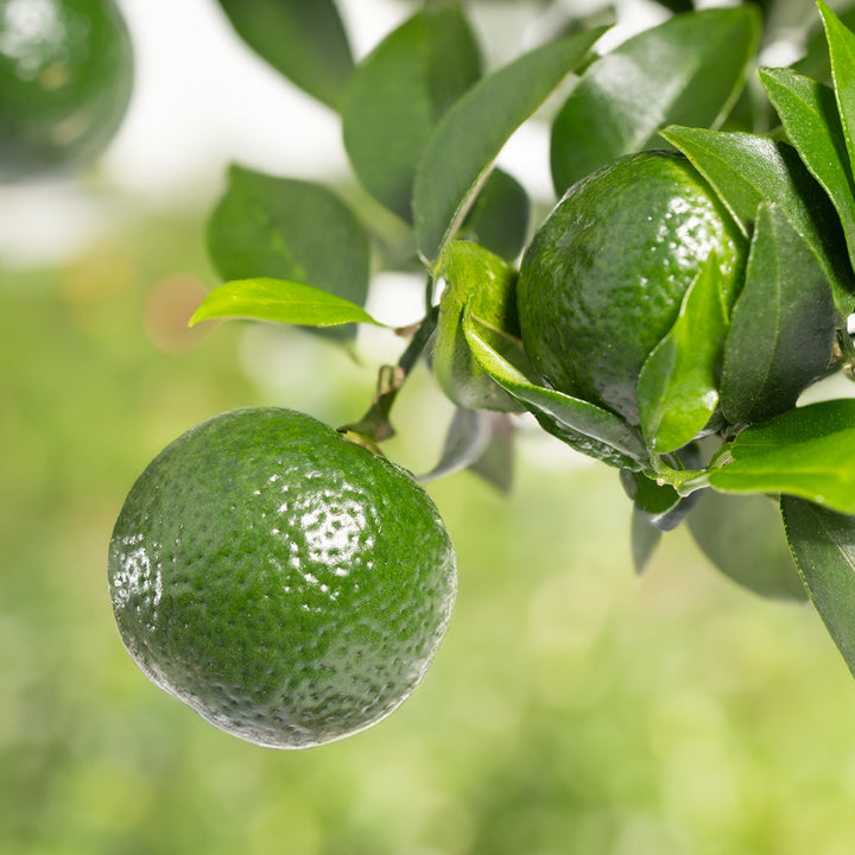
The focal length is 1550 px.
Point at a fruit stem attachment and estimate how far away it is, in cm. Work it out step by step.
Pixel: (391, 387)
Edges: (360, 443), (437, 306)
Apparent span = √((437 - 360)² + (443 - 306)²) = 157 px
Actual span ≈ 2.4 cm
Depth = focal length × actual span / apparent span = 1550 × 2.4 / 157 = 23.7 cm
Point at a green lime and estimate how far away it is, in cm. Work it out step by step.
Pixel: (279, 577)
Edges: (134, 487), (426, 667)
Apparent span = √((426 - 134)² + (667 - 487)²) = 343 px
Actual span ≈ 4.8 cm
Depth = focal length × actual span / apparent span = 1550 × 4.8 / 343 = 21.7 cm
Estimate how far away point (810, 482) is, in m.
0.179
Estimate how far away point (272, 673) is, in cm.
21.3
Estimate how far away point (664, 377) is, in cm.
19.1
